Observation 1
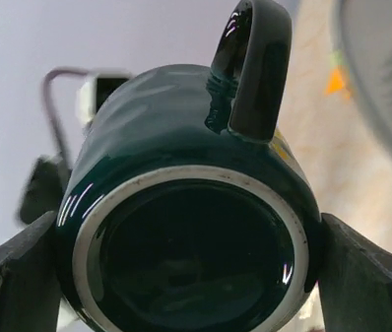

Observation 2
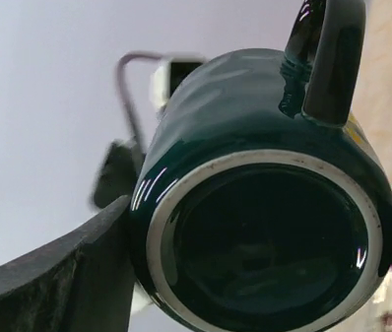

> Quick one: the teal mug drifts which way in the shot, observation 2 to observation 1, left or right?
left
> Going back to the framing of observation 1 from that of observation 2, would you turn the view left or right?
right
